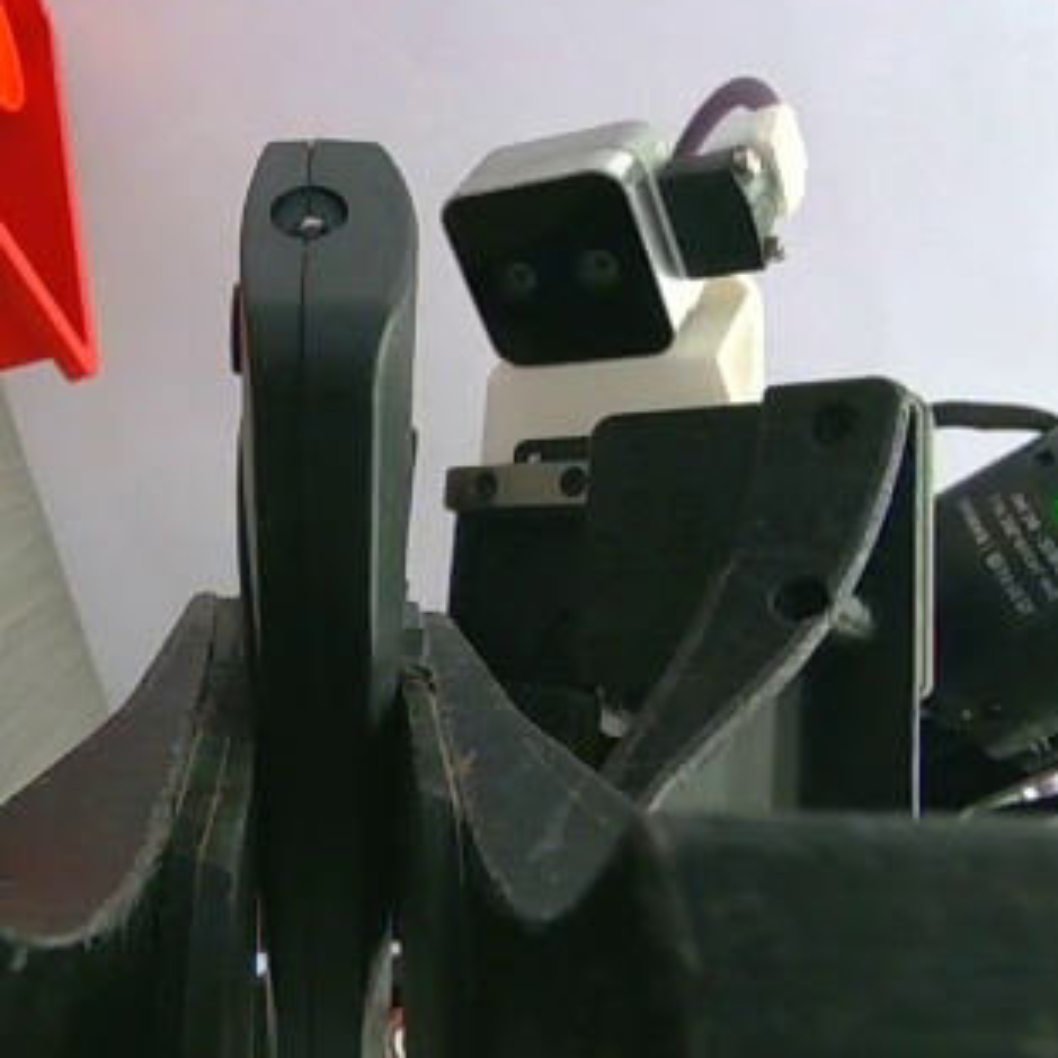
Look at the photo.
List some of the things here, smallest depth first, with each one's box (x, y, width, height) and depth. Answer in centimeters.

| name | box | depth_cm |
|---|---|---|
| black rectangular object | [659, 152, 112, 129] | 24.9 |
| black rectangular object | [443, 172, 233, 193] | 25.8 |

